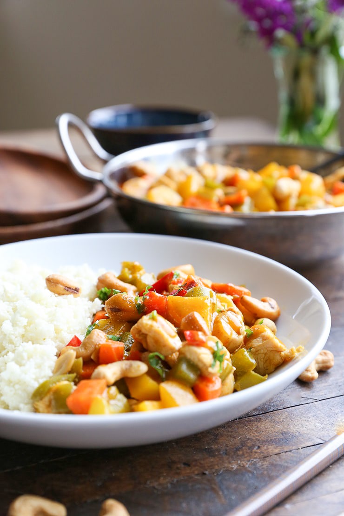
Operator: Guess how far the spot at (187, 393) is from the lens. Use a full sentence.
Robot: Relative to the camera, the spot at (187, 393) sits at a depth of 17.2 inches.
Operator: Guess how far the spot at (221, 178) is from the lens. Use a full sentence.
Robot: Relative to the camera, the spot at (221, 178) sits at a depth of 31.1 inches.
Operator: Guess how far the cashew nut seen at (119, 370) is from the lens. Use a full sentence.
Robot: Relative to the camera, the cashew nut seen at (119, 370) sits at a depth of 17.4 inches.
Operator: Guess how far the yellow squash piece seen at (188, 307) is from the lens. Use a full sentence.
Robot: Relative to the camera, the yellow squash piece seen at (188, 307) sits at a depth of 19.2 inches.
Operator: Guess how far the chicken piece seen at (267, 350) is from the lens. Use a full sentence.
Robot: Relative to the camera, the chicken piece seen at (267, 350) sits at a depth of 19.1 inches.
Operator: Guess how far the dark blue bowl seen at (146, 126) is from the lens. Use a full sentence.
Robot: Relative to the camera, the dark blue bowl seen at (146, 126) sits at a depth of 40.7 inches.
